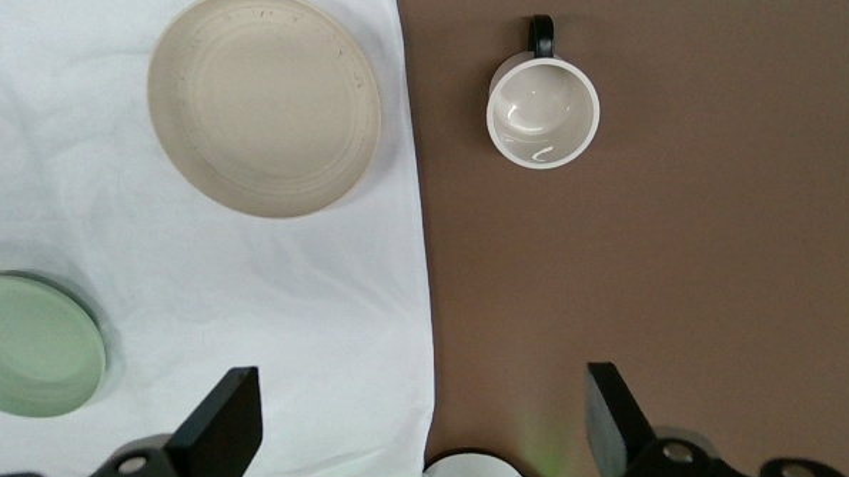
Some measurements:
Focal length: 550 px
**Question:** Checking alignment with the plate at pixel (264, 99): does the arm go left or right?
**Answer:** The plate at pixel (264, 99)? left.

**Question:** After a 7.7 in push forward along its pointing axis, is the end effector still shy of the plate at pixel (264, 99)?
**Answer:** Yep.

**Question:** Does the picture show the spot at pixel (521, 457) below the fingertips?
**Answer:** Yep.

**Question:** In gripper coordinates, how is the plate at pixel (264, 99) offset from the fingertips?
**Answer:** Move 7.0 in left, 3.5 in up and 15.5 in forward.

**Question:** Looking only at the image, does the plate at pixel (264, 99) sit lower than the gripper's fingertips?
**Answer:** Nope.

